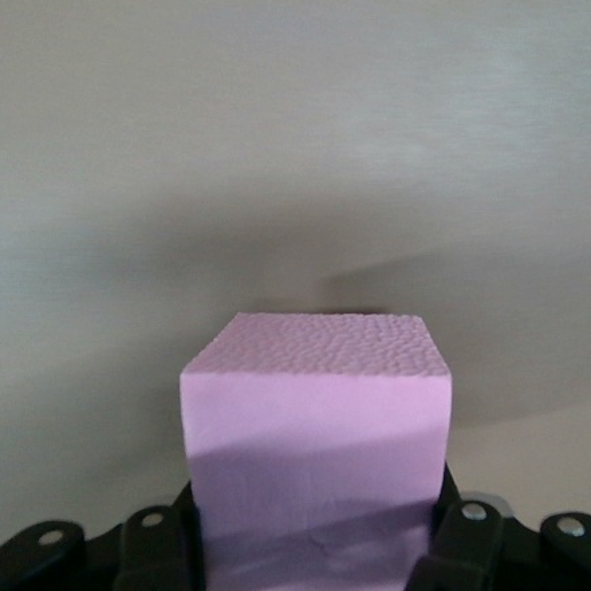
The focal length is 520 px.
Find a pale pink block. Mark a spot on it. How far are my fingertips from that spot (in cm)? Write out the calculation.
Where the fingertips would meet: pixel (326, 460), depth: about 16.4 cm
Pale pink block: pixel (318, 413), depth: about 11.5 cm
Forward = object depth - fingertip depth = 11.5 - 16.4 = -4.9 cm
Right of the fingertips: about 0.1 cm
Down from the fingertips: about -2.8 cm
Total distance = sqrt(forward^2 + right^2 + down^2) = sqrt((-4.9)^2 + 0.1^2 + (-2.8)^2) = 5.6 cm
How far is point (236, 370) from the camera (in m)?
0.114
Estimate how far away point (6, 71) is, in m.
0.185
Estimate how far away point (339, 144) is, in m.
0.191
